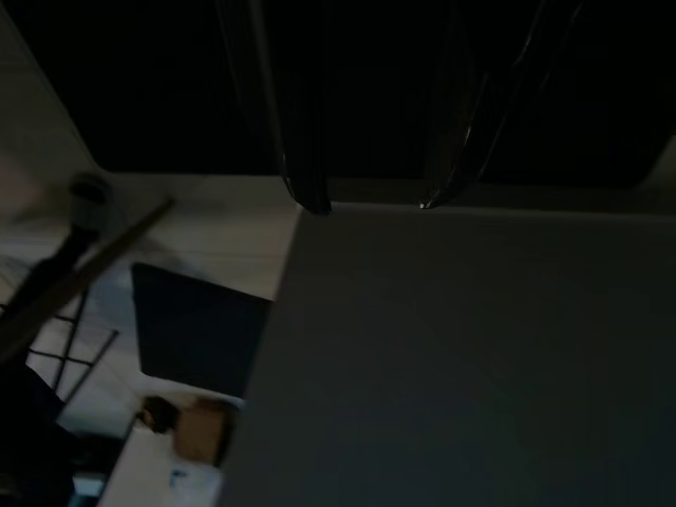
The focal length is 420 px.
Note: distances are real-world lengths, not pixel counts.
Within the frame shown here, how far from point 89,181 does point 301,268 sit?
0.631m

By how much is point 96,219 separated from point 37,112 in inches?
10.68

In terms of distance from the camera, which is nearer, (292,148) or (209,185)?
(292,148)

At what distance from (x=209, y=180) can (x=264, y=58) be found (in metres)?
0.989

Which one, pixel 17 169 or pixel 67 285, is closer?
pixel 67 285

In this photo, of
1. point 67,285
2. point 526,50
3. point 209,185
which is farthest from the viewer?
point 209,185

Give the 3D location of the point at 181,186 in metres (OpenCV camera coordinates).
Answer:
(-0.385, -0.169, 1.022)

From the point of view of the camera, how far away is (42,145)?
0.976 meters

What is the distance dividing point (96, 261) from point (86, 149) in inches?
12.19

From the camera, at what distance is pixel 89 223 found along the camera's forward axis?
1.063m

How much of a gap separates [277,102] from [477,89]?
0.032 m

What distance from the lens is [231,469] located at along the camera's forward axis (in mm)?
560

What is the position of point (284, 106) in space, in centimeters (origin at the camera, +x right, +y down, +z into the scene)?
(-0.9, -2.5, 6.9)

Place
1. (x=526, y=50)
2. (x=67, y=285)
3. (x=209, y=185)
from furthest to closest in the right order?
(x=209, y=185), (x=67, y=285), (x=526, y=50)

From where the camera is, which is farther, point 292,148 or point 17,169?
point 17,169

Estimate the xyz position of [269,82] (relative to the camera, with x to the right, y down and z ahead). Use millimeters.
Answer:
(-11, -27, 66)

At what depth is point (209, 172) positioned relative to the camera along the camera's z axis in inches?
38.22

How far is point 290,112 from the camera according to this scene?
0.070m

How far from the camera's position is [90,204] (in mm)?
1028

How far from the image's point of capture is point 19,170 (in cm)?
104.5

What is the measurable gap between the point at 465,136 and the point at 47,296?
2.873 ft

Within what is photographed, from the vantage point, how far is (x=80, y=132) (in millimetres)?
934

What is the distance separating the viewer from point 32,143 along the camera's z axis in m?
0.975
